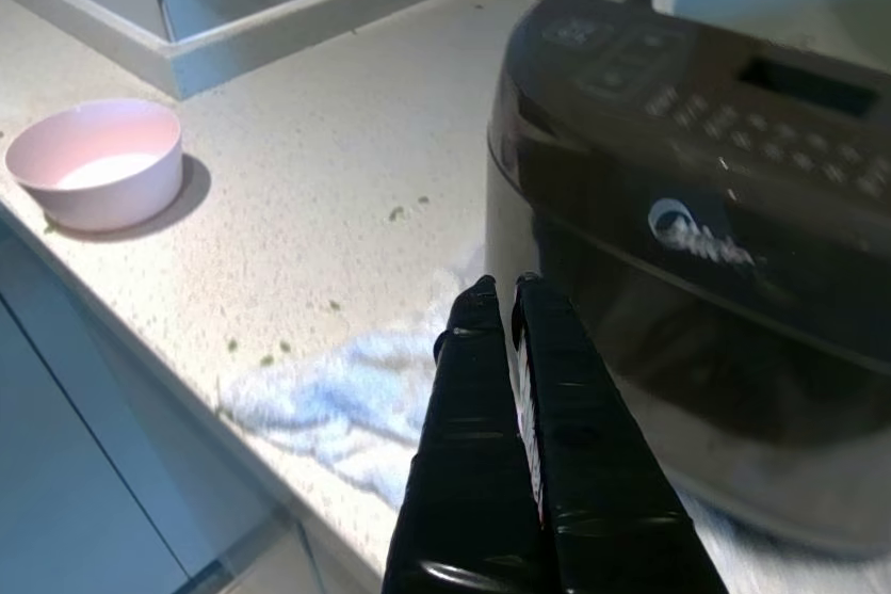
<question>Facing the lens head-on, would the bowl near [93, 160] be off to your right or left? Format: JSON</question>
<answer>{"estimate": "right"}</answer>
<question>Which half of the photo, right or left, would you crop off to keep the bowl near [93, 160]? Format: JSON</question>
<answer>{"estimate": "right"}</answer>
